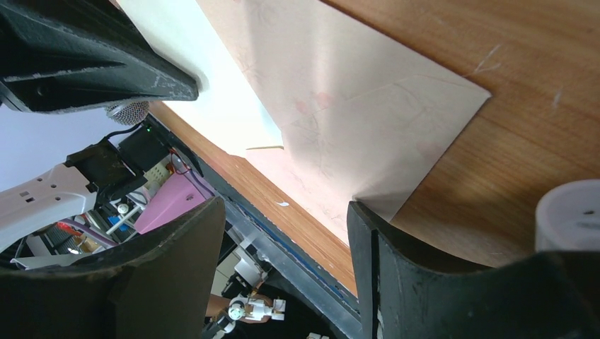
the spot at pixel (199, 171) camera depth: 48.7 cm.
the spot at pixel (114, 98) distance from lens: 15.9 cm.
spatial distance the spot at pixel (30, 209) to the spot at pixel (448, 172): 46.5 cm.
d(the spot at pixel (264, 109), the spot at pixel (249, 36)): 4.0 cm.
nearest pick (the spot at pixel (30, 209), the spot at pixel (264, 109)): The spot at pixel (264, 109).
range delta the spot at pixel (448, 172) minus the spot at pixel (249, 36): -2.2 cm.
